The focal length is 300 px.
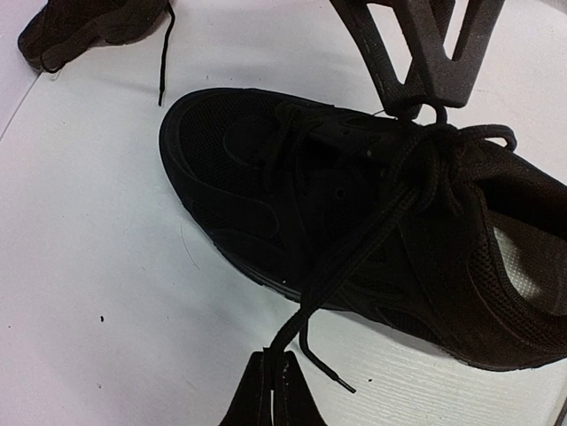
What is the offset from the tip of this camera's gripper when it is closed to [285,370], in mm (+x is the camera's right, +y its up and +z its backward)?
(2, 6, 17)

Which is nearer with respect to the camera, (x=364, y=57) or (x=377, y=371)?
(x=364, y=57)

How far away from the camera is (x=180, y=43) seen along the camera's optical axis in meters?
0.28

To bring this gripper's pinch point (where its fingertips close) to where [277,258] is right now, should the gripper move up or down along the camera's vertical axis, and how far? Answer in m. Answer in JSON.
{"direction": "up", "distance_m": 0.028}

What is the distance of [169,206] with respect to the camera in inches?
8.62

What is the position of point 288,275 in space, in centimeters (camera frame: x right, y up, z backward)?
(0.6, -3.2, -14.2)

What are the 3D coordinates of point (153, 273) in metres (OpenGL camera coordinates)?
(-0.089, -0.048, -0.205)

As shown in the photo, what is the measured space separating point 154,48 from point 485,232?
340 millimetres

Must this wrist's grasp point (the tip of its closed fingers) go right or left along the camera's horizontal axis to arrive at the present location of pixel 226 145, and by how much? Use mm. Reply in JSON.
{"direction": "left", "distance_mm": 24}

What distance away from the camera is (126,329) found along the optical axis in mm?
197

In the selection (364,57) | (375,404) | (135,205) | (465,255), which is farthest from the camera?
(135,205)

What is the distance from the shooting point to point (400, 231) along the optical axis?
0.10 metres

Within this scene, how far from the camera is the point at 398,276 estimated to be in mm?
102

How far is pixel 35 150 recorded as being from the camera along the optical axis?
0.931 feet

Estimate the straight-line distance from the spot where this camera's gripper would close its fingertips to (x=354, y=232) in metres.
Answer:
0.05

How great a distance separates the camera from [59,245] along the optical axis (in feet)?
0.76

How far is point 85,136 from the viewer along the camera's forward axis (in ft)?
0.87

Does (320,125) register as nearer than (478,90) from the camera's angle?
Yes

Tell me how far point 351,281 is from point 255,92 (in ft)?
0.36

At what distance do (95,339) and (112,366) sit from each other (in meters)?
0.03

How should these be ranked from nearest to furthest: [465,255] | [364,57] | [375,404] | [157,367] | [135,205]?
1. [465,255]
2. [364,57]
3. [375,404]
4. [157,367]
5. [135,205]

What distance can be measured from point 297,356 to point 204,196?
111mm

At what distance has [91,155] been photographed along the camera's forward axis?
0.834 ft

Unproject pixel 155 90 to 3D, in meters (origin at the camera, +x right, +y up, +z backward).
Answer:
(-0.116, 0.113, -0.261)

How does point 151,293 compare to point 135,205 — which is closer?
point 151,293

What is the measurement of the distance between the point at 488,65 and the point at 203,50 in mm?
271

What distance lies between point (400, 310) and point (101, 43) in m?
0.44
